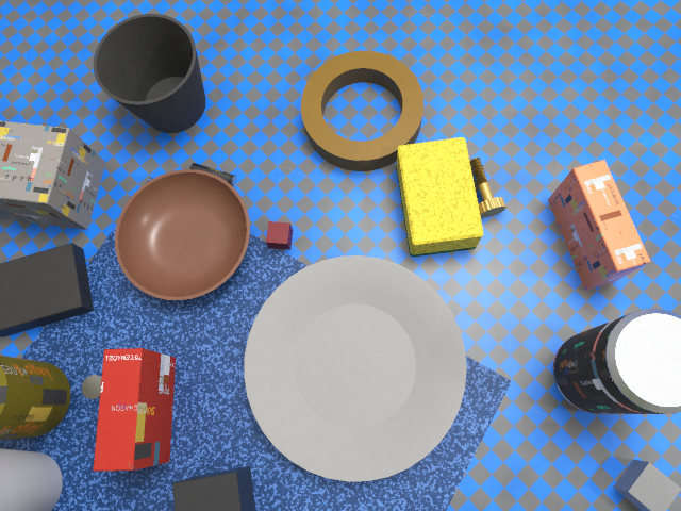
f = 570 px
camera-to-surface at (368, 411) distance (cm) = 47
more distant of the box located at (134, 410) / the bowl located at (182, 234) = bowl
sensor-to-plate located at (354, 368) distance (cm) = 48
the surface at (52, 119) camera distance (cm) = 57
